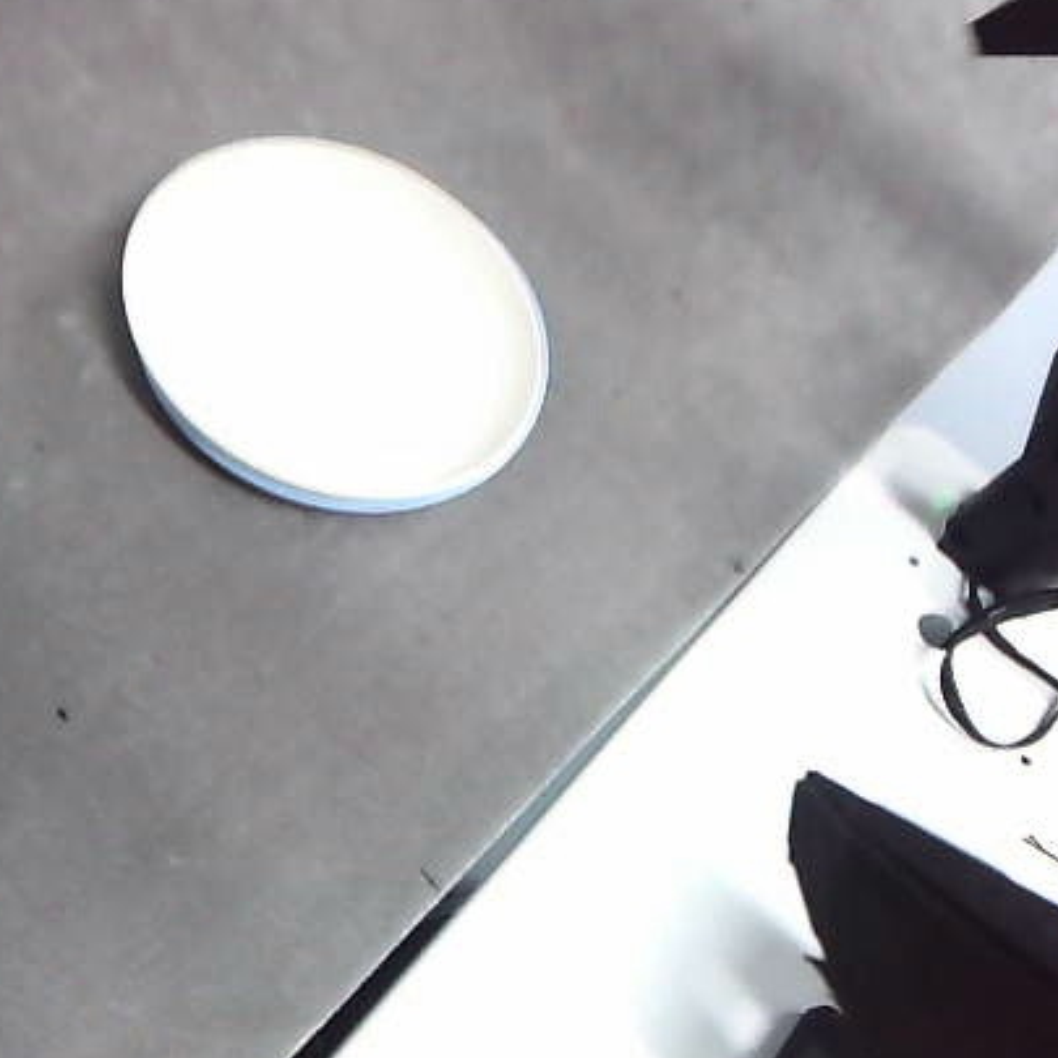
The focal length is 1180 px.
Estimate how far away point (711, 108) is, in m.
0.717
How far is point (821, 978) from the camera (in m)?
0.479
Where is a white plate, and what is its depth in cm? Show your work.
Position in the image: (340, 330)
Edge pixels: (131, 325), (542, 325)
Size in pixels = 542 - 131 = 411 px
Real size ≈ 19.9 cm
Depth = focal length × real size / size in pixels = 1180 × 19.9 / 411 = 57.1 cm
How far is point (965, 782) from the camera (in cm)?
53.2
